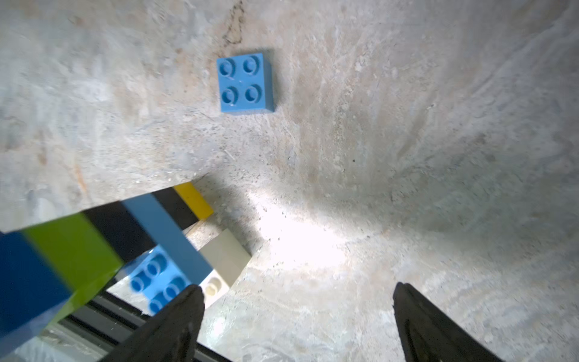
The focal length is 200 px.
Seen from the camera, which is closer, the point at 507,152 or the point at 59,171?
the point at 507,152

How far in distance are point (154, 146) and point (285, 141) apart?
0.358ft

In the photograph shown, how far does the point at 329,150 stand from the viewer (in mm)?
149

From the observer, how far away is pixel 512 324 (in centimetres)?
15.3

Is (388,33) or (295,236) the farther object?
(295,236)

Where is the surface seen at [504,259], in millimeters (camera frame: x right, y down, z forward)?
(151, 54, 146)

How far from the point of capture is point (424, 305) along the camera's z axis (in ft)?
0.261

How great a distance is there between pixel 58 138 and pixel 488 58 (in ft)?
1.097

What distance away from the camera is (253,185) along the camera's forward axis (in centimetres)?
16.1

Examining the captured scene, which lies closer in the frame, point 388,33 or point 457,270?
point 388,33

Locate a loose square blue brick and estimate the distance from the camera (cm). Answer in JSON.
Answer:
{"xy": [244, 83], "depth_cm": 13.1}

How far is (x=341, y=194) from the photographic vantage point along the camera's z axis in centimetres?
15.3

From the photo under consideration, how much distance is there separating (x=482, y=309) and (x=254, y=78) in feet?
0.749

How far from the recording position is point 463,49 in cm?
12.7

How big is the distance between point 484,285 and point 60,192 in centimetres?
36.5

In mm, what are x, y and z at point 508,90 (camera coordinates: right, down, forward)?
(135, -52, 128)

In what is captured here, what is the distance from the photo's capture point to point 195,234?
176 mm

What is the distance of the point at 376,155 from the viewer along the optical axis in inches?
5.71
